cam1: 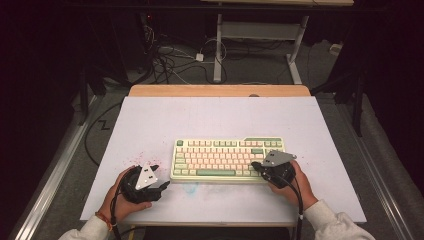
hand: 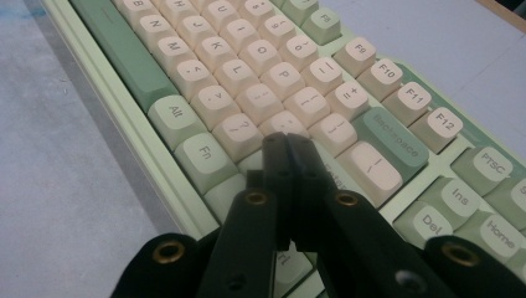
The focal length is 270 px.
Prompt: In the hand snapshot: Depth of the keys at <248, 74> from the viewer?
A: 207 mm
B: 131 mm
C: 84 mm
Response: B

